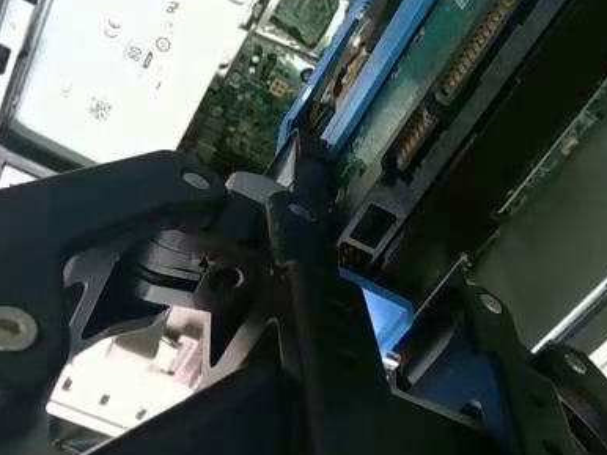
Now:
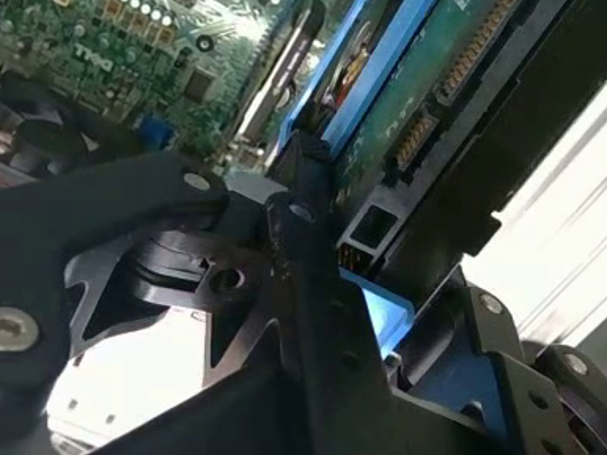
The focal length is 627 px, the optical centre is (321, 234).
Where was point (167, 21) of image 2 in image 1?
hidden
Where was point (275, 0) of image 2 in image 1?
hidden
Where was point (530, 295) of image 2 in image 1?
out of view
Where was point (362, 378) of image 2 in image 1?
on the gripper
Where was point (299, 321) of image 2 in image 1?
on the gripper
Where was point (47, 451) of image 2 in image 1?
on the gripper
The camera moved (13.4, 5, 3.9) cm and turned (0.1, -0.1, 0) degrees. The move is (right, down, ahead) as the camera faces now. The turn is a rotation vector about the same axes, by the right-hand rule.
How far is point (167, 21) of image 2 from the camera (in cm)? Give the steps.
Match in image 1: hidden, so can't triangulate
Estimated depth ≈ 39.7 cm
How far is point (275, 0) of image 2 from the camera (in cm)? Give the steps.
Match in image 1: hidden, so can't triangulate
Estimated depth ≈ 38.9 cm
